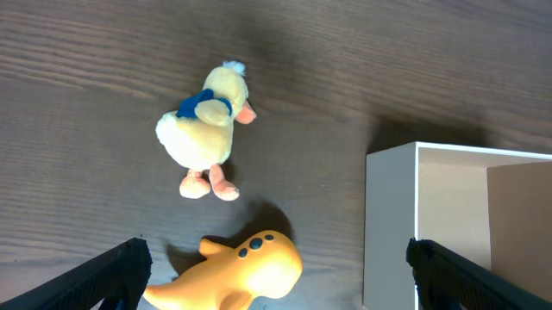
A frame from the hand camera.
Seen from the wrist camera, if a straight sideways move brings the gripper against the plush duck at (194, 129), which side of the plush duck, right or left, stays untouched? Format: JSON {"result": "left"}
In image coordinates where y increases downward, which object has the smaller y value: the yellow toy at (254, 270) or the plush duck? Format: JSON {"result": "the plush duck"}
